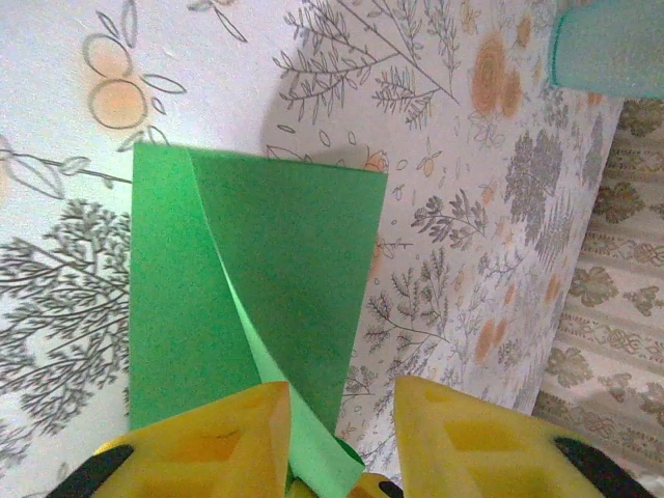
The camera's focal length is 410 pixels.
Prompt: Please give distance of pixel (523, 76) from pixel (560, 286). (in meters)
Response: Roughly 0.381 meters in a straight line.

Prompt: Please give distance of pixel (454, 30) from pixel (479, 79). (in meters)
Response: Roughly 0.042 meters in a straight line.

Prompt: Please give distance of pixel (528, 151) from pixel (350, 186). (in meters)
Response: Roughly 0.228 meters in a straight line.

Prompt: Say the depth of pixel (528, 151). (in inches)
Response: I'd say 12.7 inches.

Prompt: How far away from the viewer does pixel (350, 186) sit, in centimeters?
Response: It's roughly 16.0 centimeters from the lens.

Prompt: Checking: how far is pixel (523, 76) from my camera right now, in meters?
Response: The depth is 0.277 meters.

